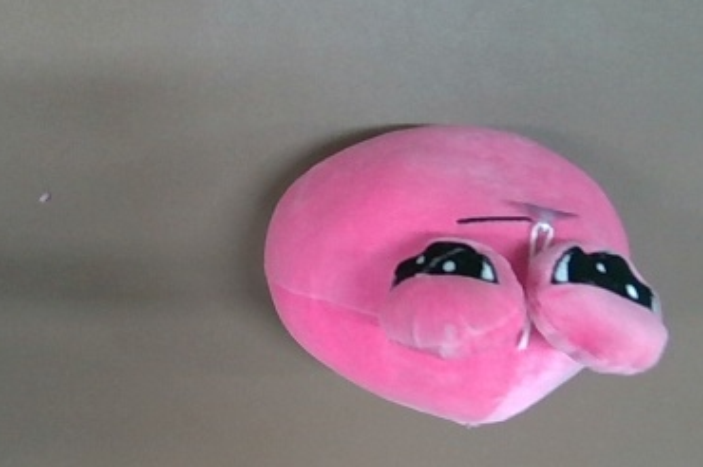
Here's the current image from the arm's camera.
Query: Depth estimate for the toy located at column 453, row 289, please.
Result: That's 0.277 m.
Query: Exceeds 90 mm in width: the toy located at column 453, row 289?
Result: Yes.
